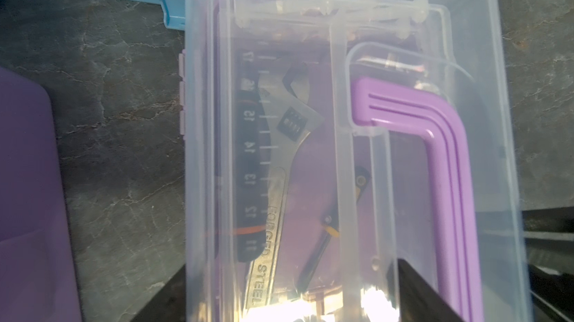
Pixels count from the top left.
If I'm looking through this camera, how far away is the lid located at (398, 130)? Its depth is about 3.5 inches.
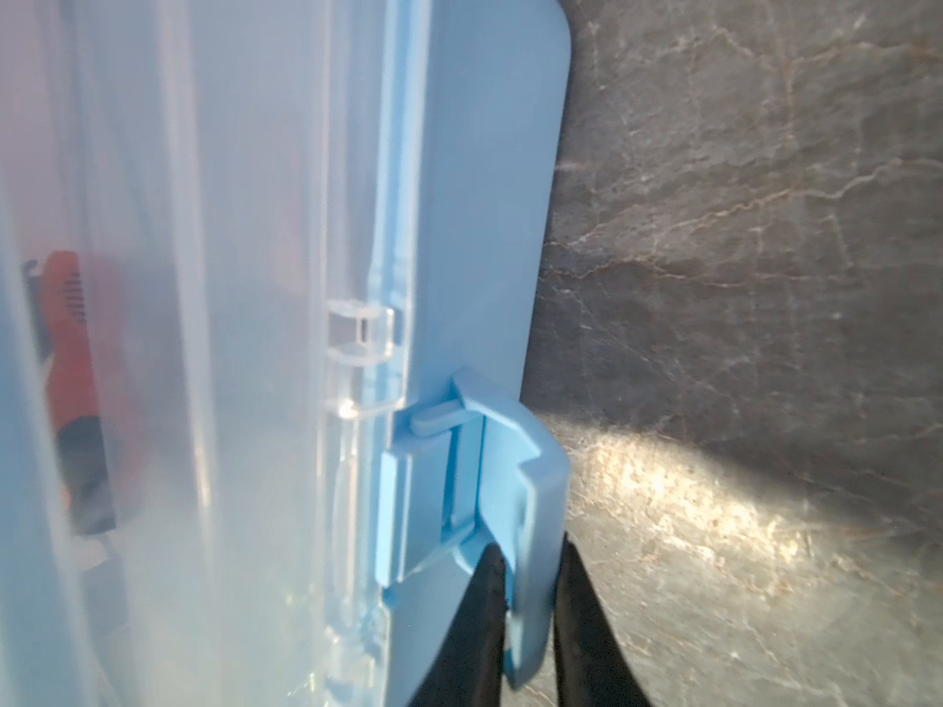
If I'm looking through this camera, how far away is the blue latch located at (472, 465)? Its depth is about 3.9 inches.
